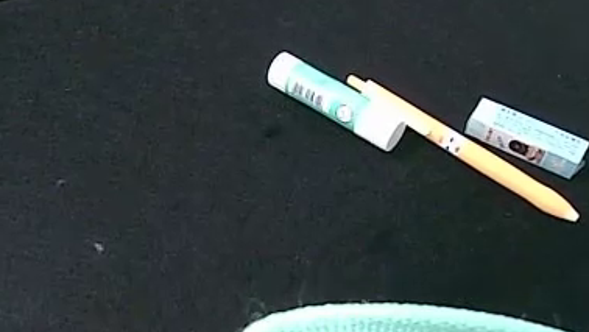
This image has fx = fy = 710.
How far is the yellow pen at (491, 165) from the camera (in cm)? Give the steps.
Actual size ≈ 12.0 cm
Edge pixels: (348, 77), (577, 218)
Size in the image = √((577 − 348)² + (218 − 77)²) = 269 px
Depth = focal length × actual size / size in the image = 710 × 12.0 / 269 = 31.7 cm
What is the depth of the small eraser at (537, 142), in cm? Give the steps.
Actual size ≈ 5.1 cm
Edge pixels: (473, 115), (583, 162)
Size in the image = √((583 − 473)² + (162 − 115)²) = 120 px
Depth = focal length × actual size / size in the image = 710 × 5.1 / 120 = 30.2 cm
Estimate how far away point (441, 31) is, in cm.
34.1
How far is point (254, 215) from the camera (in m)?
0.315
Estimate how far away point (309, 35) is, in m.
0.343
